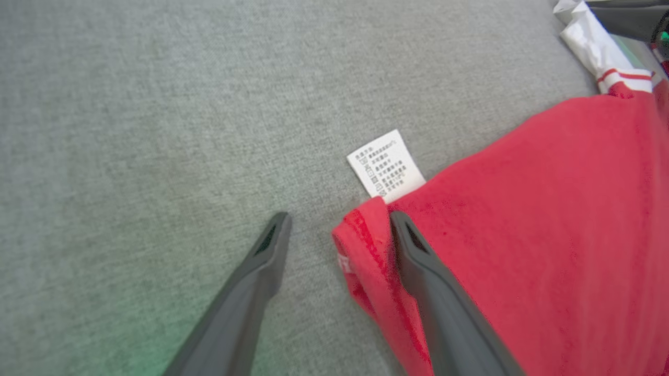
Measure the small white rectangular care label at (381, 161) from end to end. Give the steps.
Real size ≈ 2.7 cm
Edge pixels: (370, 141), (401, 196)
Size in pixels = √((401 - 370)² + (196 - 141)²) = 63 px
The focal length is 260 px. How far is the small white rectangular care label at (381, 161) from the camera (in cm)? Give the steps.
Distance from the camera = focal length × real size / size in pixels = 260 × 2.7 / 63 = 11.1 cm
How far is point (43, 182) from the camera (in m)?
0.07
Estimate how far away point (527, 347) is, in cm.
10.3
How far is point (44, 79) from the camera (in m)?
0.08
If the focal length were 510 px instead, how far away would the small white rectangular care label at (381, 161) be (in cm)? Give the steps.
Distance from the camera = focal length × real size / size in pixels = 510 × 2.7 / 63 = 21.9 cm
